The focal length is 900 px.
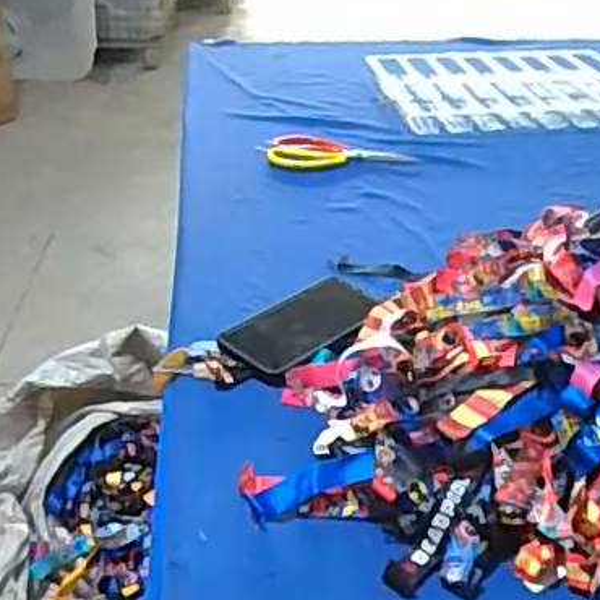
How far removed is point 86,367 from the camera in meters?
1.329

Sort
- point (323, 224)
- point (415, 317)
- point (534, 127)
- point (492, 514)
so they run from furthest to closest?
point (534, 127) > point (323, 224) > point (415, 317) > point (492, 514)

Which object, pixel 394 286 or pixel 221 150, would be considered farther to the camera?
pixel 221 150

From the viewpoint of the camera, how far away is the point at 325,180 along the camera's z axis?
47.55 inches

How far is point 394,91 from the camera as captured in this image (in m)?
1.559

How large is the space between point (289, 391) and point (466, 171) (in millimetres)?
617

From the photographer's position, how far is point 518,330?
718 mm

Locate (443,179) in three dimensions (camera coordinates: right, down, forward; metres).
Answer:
(0.198, -0.167, 1.243)

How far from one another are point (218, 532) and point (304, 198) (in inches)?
23.82

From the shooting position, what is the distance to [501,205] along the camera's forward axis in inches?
46.13

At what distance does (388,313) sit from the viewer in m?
0.832

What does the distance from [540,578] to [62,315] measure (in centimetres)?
196.9

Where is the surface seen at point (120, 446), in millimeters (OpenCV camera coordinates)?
(-260, 212, 1307)

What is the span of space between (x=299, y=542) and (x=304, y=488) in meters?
0.039

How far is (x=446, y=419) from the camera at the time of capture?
668mm

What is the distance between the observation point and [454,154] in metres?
1.323

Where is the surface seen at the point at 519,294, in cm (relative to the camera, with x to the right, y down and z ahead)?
(18.0, -0.5, 74.1)

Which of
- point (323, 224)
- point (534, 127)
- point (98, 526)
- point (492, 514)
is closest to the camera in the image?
point (492, 514)

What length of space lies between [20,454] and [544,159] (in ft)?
2.871

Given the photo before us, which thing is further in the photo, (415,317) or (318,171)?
(318,171)

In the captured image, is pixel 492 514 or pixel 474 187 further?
pixel 474 187

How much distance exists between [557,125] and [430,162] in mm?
286

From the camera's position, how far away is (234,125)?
4.648 feet
